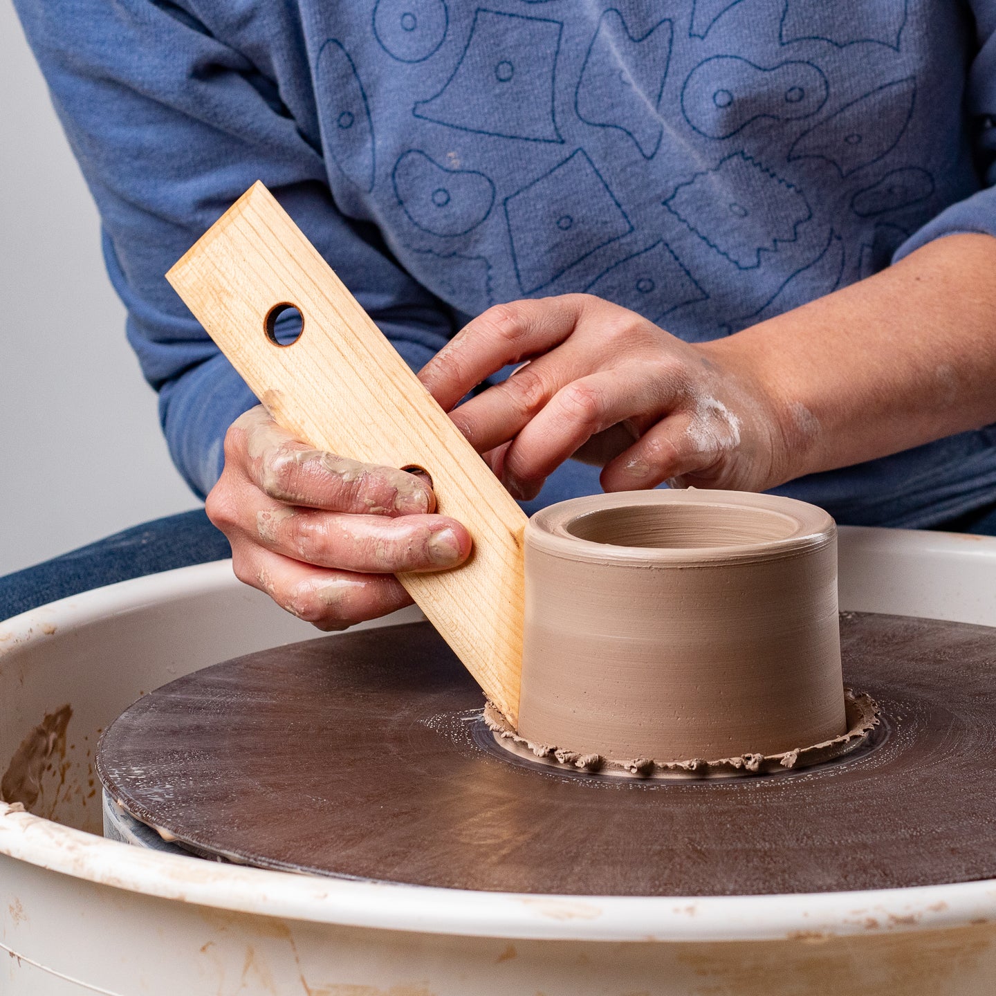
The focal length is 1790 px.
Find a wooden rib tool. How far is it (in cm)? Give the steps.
Pixel: (362, 414)
Edge pixels: (222, 215), (517, 721)
Size in the image = sqrt((517 - 222)^2 + (721 - 215)^2) = 586 px
Physical size: about 18.5 cm
Distance = focal length * physical size / size in the image = 1790 * 18.5 / 586 = 56.5 cm
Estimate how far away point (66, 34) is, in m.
0.788
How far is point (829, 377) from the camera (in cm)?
66.0
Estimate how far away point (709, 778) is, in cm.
49.9
